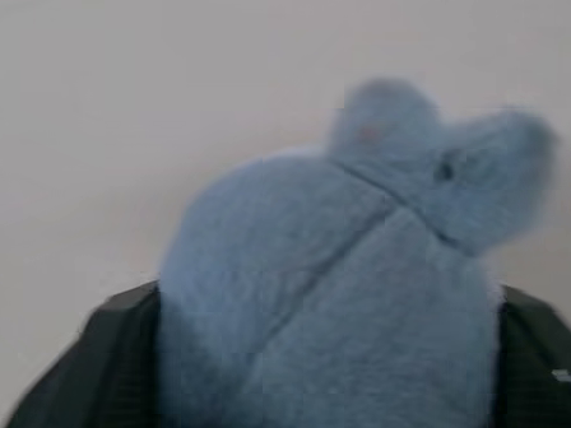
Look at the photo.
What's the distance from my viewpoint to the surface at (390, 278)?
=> The surface at (390, 278) lies at roughly 0.074 m from the camera.
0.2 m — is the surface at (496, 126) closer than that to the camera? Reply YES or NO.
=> YES
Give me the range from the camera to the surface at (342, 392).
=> Along the camera's viewing axis, the surface at (342, 392) is 0.069 m out.
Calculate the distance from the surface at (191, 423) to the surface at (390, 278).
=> A string stretched from the surface at (191, 423) to the surface at (390, 278) would measure 0.037 m.
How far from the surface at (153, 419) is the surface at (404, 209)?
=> Going straight from the surface at (404, 209) to the surface at (153, 419) covers 0.051 m.
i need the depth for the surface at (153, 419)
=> Relative to the camera, the surface at (153, 419) sits at a depth of 0.077 m.
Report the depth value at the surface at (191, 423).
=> Looking through the camera, the surface at (191, 423) is about 0.074 m away.
